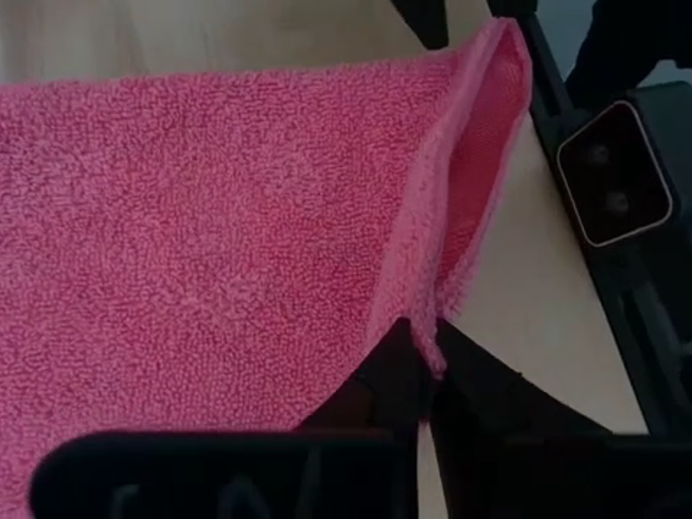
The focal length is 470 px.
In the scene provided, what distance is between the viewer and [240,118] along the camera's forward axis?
0.192m

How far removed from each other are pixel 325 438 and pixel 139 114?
18.5 cm

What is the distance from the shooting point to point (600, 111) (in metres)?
0.159

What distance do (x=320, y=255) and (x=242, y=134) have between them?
5.8cm

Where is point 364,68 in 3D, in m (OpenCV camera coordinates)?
(0.008, -0.082, 0.201)

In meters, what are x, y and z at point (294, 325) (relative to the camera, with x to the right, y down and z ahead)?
(-0.019, 0.024, 0.176)

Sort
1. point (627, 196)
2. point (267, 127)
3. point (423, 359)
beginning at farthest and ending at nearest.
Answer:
point (267, 127) > point (627, 196) > point (423, 359)

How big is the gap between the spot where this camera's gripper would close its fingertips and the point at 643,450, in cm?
7.5

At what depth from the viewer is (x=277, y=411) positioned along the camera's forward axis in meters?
0.168

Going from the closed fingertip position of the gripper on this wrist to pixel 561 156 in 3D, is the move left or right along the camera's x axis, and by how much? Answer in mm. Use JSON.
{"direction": "right", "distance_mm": 66}

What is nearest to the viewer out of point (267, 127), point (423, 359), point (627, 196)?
point (423, 359)

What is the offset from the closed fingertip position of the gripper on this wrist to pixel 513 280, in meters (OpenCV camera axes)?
(0.050, -0.011, 0.079)

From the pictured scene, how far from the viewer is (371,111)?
0.197 m

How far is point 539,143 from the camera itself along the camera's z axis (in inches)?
7.97

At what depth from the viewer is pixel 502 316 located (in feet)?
0.603

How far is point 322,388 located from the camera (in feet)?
0.557

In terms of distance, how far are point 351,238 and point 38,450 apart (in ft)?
0.419

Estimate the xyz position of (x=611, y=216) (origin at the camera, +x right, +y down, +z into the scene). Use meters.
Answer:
(0.097, -0.016, 0.162)

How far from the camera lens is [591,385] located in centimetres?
17.9

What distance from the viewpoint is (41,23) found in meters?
0.202

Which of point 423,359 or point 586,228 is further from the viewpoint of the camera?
point 586,228

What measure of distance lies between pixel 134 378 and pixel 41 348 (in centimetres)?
3.3

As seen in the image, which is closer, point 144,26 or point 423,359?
point 423,359

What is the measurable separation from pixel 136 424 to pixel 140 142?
10.4cm

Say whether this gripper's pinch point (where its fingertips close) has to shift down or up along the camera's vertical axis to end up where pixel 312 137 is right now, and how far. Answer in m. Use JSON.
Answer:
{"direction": "up", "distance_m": 0.070}

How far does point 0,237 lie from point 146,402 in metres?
0.079
